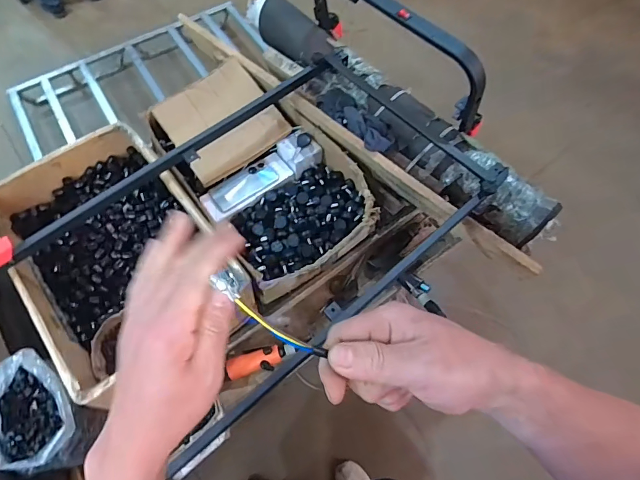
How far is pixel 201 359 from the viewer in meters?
0.296

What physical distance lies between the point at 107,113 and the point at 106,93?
205 millimetres

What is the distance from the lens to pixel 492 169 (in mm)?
813

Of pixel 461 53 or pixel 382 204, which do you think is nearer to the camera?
pixel 461 53

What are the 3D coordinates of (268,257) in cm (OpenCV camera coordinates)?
(-11.1, 3.6, 85.2)

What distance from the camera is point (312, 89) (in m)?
1.004

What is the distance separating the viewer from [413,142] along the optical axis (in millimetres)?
898

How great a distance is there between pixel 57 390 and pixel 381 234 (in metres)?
0.737

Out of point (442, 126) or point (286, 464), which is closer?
point (442, 126)

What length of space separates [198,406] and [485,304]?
159.0 centimetres

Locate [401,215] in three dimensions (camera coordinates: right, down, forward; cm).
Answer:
(20.4, -6.5, 102.7)

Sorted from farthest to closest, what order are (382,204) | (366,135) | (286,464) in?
(286,464)
(382,204)
(366,135)

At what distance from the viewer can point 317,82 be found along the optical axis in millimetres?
1011

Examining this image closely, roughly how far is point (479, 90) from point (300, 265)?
50.1cm

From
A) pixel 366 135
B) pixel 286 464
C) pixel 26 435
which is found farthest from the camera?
pixel 286 464

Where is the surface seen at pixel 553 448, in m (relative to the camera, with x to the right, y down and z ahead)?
(0.188, 0.167, 0.342)

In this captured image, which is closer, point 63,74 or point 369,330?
point 369,330

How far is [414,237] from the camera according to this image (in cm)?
103.6

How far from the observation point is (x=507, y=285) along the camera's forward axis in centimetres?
152.1

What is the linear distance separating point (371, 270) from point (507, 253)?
0.301 meters

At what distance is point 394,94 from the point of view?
938 mm

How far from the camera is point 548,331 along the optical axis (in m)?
1.479

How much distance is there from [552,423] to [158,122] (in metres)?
0.942
